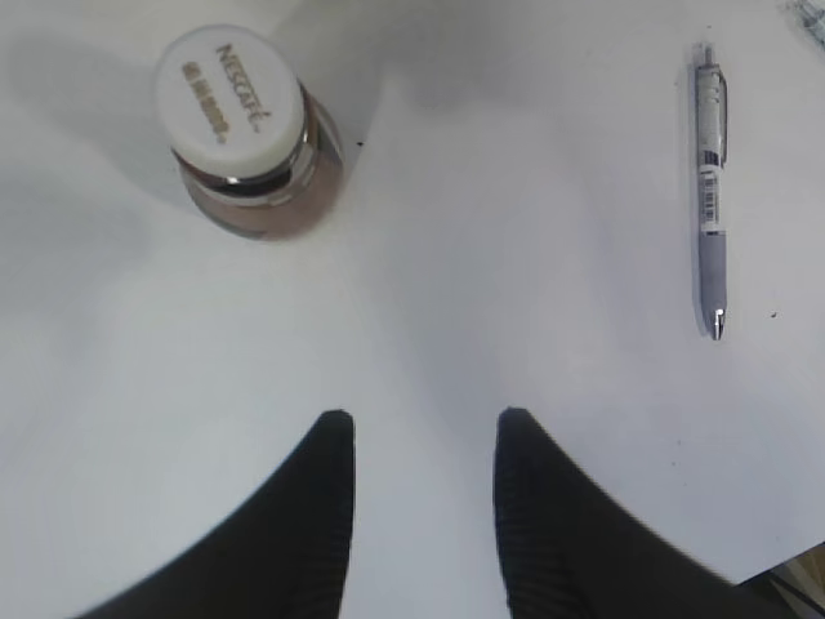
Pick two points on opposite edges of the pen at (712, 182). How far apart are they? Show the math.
Actual span ≈ 14.8 cm
Opposite edges: (710, 48), (716, 339)
Span in pixels = √((716 - 710)² + (339 - 48)²) = 291 px
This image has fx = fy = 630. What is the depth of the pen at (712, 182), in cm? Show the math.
Distance from the camera = focal length × actual span / span in pixels = 630 × 14.8 / 291 = 32.0 cm
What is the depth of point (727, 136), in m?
0.331
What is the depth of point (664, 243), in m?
0.329
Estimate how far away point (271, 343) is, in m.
0.304
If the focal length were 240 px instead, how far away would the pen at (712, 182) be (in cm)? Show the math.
Distance from the camera = focal length × actual span / span in pixels = 240 × 14.8 / 291 = 12.2 cm
